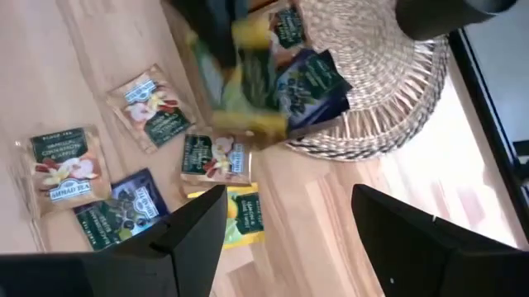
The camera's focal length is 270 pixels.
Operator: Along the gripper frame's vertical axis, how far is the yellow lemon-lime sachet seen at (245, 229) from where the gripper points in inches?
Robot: down by 5 inches
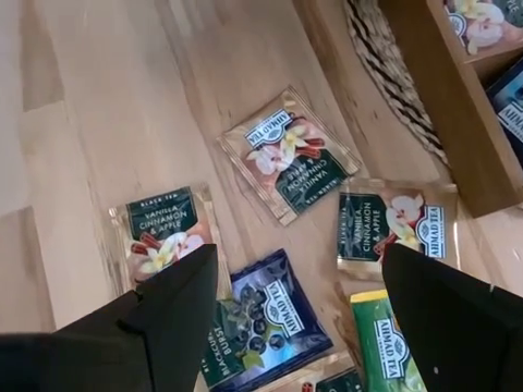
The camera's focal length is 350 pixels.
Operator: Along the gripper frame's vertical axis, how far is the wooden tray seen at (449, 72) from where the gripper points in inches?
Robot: up by 2 inches
